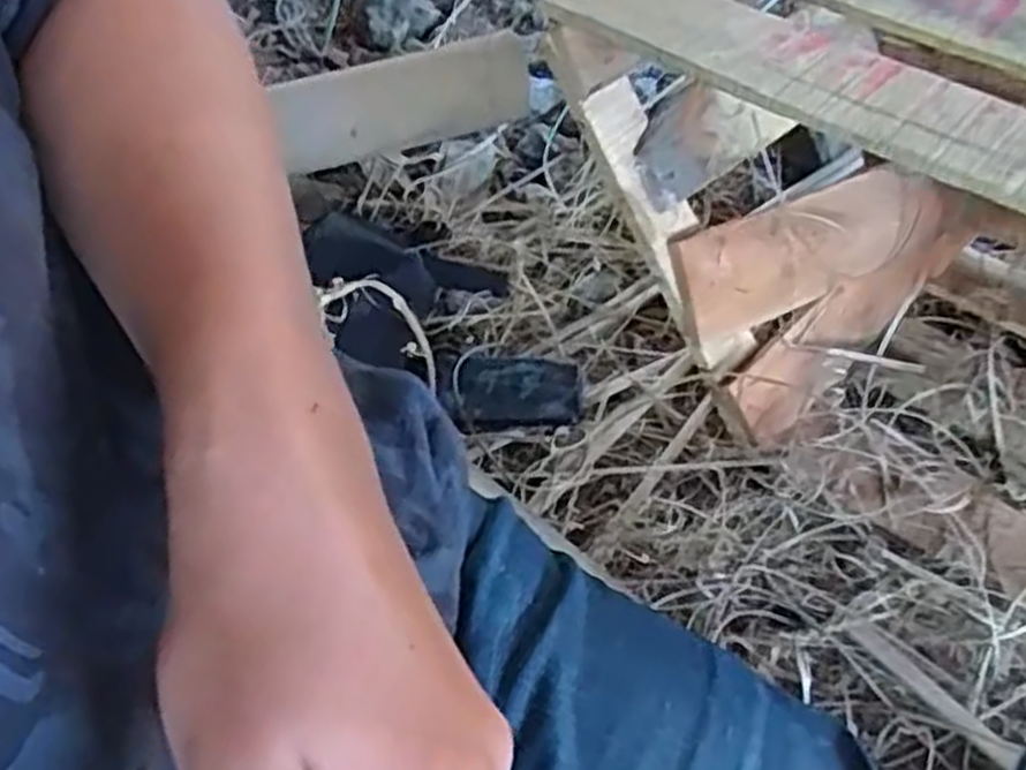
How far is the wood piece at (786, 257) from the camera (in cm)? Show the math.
Opposite edges: (680, 292), (933, 196)
Actual size ≈ 20.8 cm
Size in the image = sqrt((933 - 680)^2 + (292 - 196)^2) = 271 px
Focal length ≈ 920 px
Depth = focal length * actual size / size in the image = 920 * 20.8 / 271 = 70.6 cm
